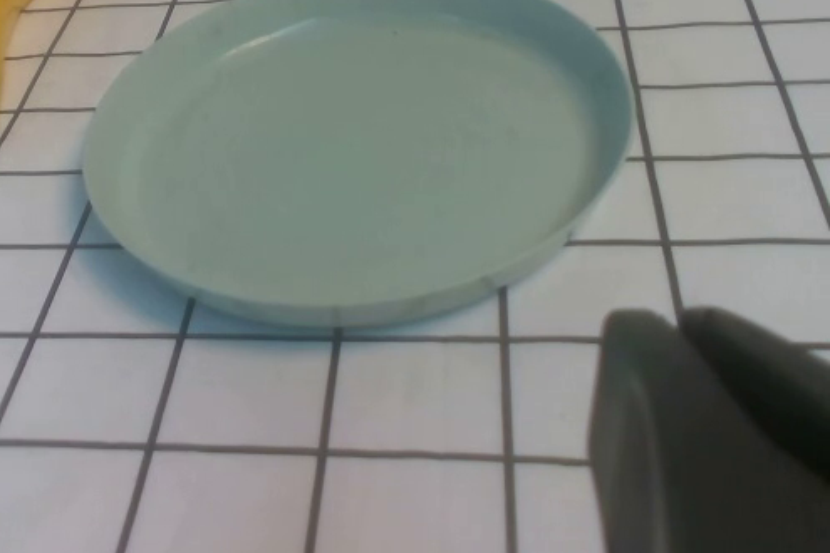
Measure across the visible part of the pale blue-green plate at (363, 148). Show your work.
True span ≈ 18.7 cm
Edge pixels: (84, 173), (633, 123)
Span in pixels = √((633 − 84)² + (173 − 123)²) = 551 px
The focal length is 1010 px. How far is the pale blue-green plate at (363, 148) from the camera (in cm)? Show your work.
Depth = focal length × true span ÷ span in pixels = 1010 × 18.7 ÷ 551 = 34.3 cm
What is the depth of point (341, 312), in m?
0.29
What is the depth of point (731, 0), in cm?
41.3
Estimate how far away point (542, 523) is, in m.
0.25
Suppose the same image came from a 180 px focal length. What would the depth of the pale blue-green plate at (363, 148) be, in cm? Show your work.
Depth = focal length × true span ÷ span in pixels = 180 × 18.7 ÷ 551 = 6.1 cm
